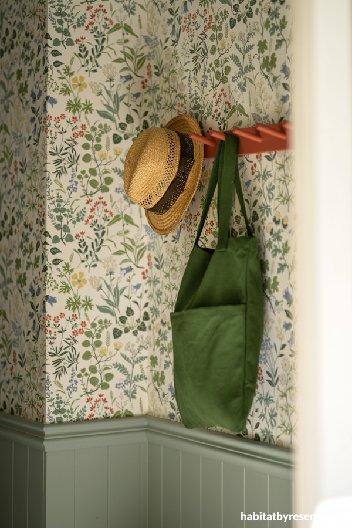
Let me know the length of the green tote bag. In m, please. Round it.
The object referred to as the green tote bag is roughly 0.7 m long.
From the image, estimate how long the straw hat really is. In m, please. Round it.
Along its longest axis, the straw hat measures 0.3 m.
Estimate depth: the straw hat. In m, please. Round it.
In camera coordinates, the straw hat has a depth of 2.0 m.
